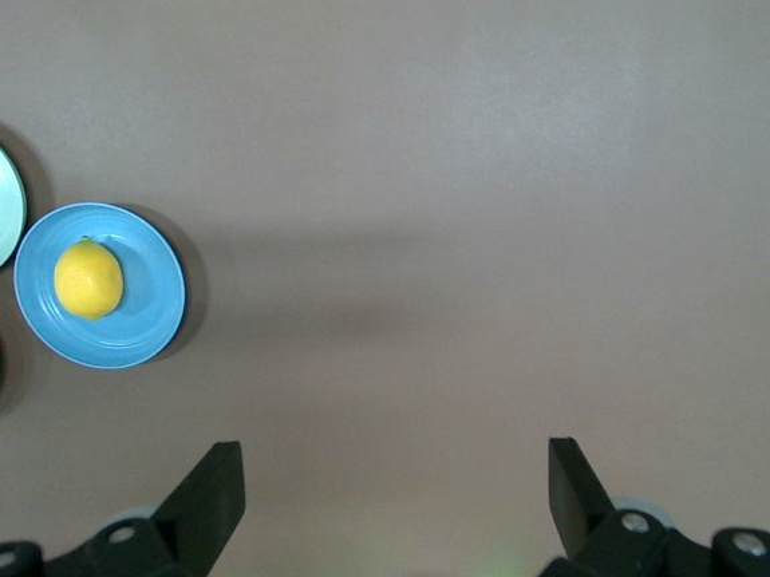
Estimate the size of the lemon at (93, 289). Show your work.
Physical size: about 8.4 cm
Endpoints: (68, 247), (108, 314)
Apparent size = sqrt((108 - 68)^2 + (314 - 247)^2) = 78 px
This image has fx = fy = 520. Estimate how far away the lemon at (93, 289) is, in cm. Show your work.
Depth = focal length * physical size / apparent size = 520 * 8.4 / 78 = 56.0 cm
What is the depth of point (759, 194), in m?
0.587
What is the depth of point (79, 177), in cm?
59.8
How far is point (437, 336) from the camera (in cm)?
62.4
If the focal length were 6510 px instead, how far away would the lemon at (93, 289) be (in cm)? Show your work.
Depth = focal length * physical size / apparent size = 6510 * 8.4 / 78 = 701.1 cm
